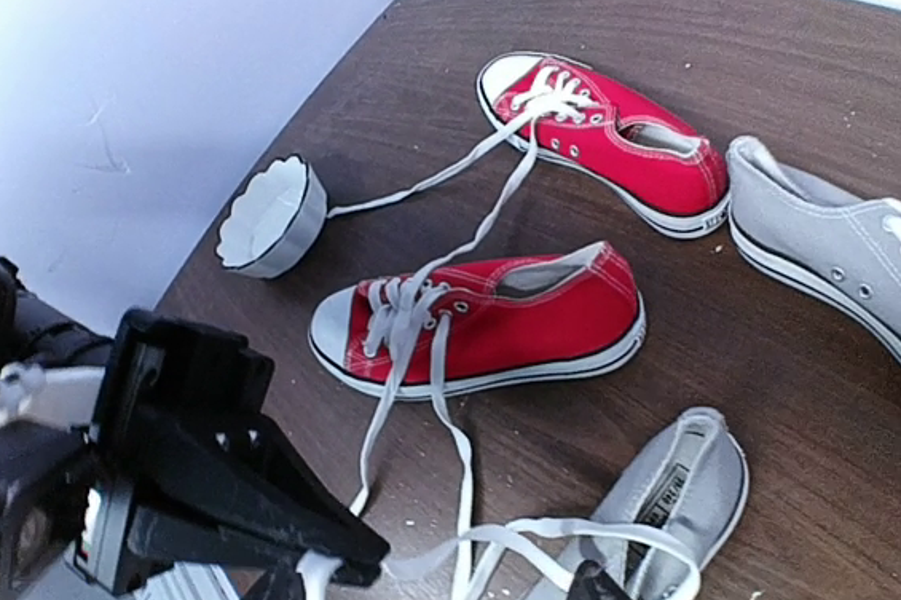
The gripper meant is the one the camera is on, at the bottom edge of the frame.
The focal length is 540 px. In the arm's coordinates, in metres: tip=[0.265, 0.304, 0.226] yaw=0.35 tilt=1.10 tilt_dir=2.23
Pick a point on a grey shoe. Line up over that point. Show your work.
Grey shoe: pixel (683, 487)
Going straight down, the gripper lands at: (641, 594)
Error right in the image ≈ 0.036 m
Error up in the image ≈ 0.042 m
Image right, in the arm's axes = (cos(yaw), sin(yaw)) = (cos(0.35), sin(0.35)) = (0.939, 0.343)
Image up, in the arm's axes = (-sin(yaw), cos(yaw)) = (-0.343, 0.939)
Move = error right · image right + error up · image up = 0.036 · (0.939, 0.343) + 0.042 · (-0.343, 0.939) = (0.019, 0.052) m
New position = tip + move = (0.265, 0.304) + (0.019, 0.052) = (0.284, 0.356) m
Length of the move = √(0.019² + 0.052²) = 0.055 m
Lined up already (within 0.02 m)? 0.055 ≥ 0.02, so no
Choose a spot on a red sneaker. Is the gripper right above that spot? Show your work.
Red sneaker: pixel (665, 169)
Going straight down, the gripper lands at: (641, 594)
Error right in the image ≈ 0.073 m
Error up in the image ≈ 0.216 m
Image right, in the arm's axes = (cos(yaw), sin(yaw)) = (cos(0.35), sin(0.35)) = (0.939, 0.343)
Image up, in the arm's axes = (-sin(yaw), cos(yaw)) = (-0.343, 0.939)
Move = error right · image right + error up · image up = 0.073 · (0.939, 0.343) + 0.216 · (-0.343, 0.939) = (-0.006, 0.228) m
New position = tip + move = (0.265, 0.304) + (-0.006, 0.228) = (0.259, 0.532) m
Length of the move = √((-0.006)² + 0.228²) = 0.228 m
Lined up (within 0.02 m)? 0.228 ≥ 0.02, so no
